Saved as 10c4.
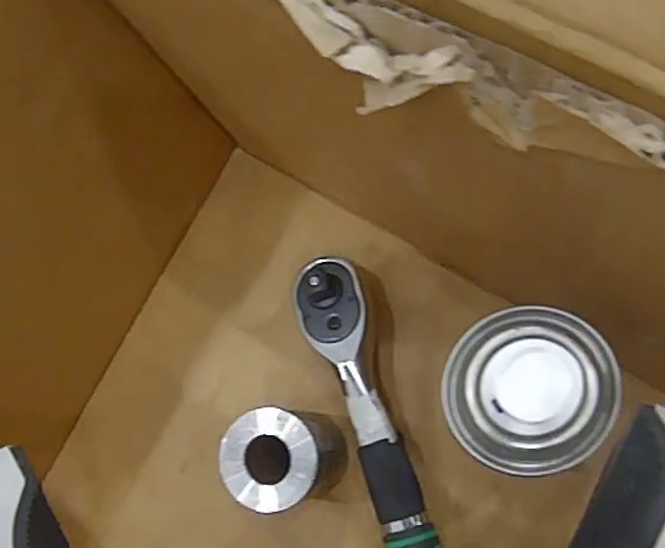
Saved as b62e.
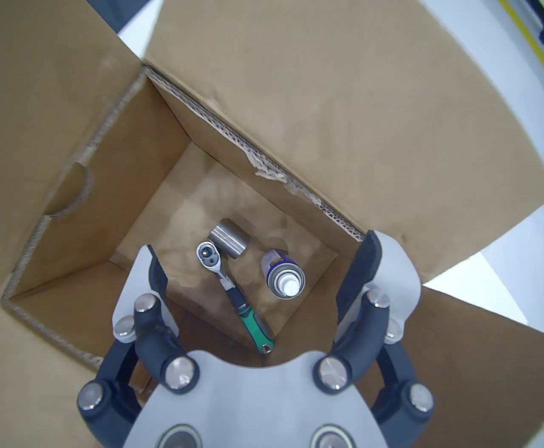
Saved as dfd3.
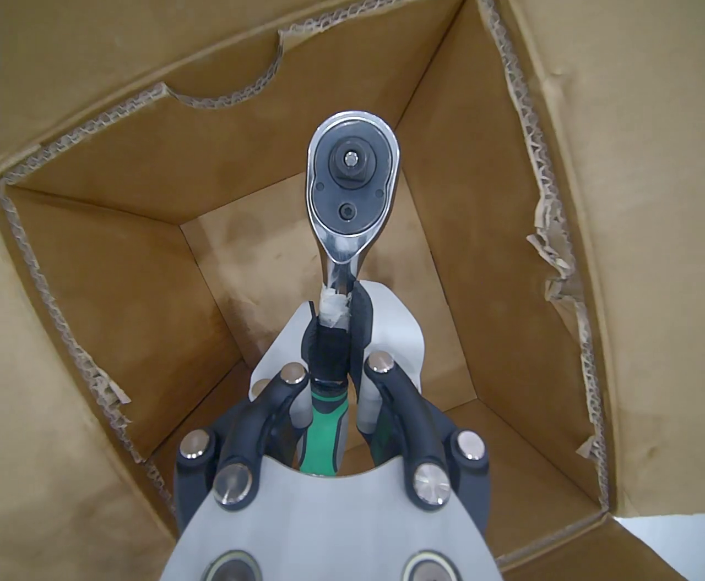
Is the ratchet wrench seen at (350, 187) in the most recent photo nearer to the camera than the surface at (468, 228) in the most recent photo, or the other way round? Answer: the ratchet wrench seen at (350, 187) in the most recent photo
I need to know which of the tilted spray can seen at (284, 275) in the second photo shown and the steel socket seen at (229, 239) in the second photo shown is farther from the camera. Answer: the steel socket
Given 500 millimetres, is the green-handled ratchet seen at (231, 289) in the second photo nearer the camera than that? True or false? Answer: true
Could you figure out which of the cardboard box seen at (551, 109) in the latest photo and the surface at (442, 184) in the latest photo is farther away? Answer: the surface at (442, 184) in the latest photo
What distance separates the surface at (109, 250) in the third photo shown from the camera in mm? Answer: 156 millimetres
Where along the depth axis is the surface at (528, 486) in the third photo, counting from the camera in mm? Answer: 184 millimetres
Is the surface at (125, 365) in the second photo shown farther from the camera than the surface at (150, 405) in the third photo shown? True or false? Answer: false
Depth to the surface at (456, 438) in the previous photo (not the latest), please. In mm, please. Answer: 98 millimetres
